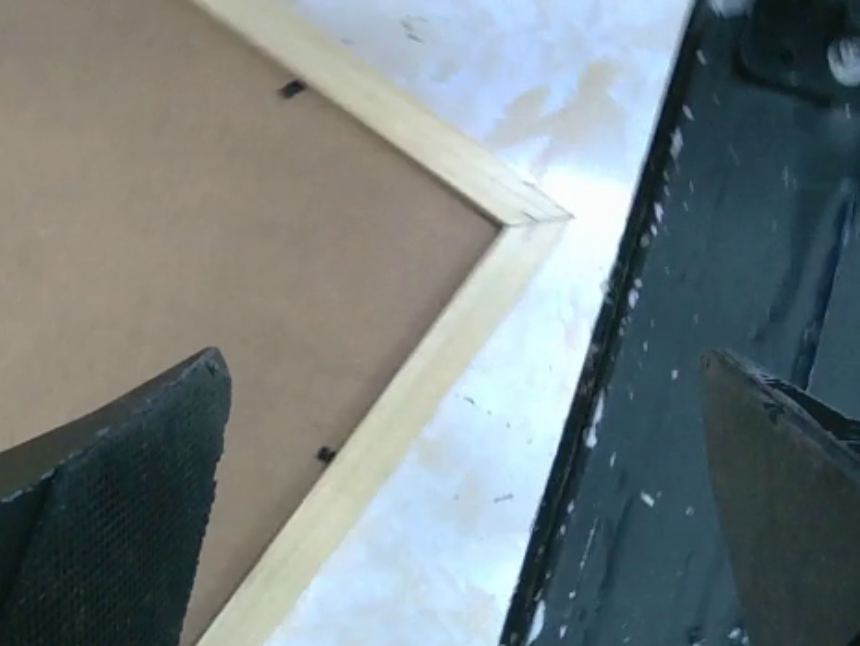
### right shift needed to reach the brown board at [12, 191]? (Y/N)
N

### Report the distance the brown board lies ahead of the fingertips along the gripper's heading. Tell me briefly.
Roughly 9.8 cm.

